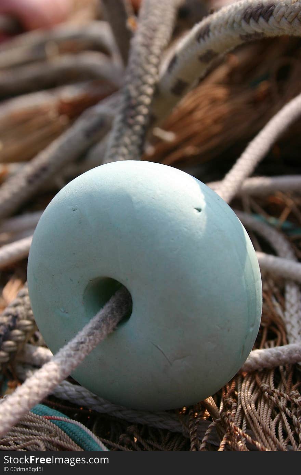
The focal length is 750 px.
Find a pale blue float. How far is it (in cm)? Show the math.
Pixel: (159, 277)
Edges: (81, 176), (214, 391)
Span in pixels = sqrt((214 - 81)**2 + (391 - 176)**2) = 253 px
True span ~ 10.5 cm
Distance = focal length * true span / span in pixels = 750 * 10.5 / 253 = 31.1 cm
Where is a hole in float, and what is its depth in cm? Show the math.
Pixel: (102, 296)
Edges: (83, 292), (132, 302)
Span in pixels = sqrt((132 - 83)**2 + (302 - 292)**2) = 50 px
True span ~ 2.2 cm
Distance = focal length * true span / span in pixels = 750 * 2.2 / 50 = 33.0 cm
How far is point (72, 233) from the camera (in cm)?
31.3
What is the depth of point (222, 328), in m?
0.303
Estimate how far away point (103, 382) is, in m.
0.324
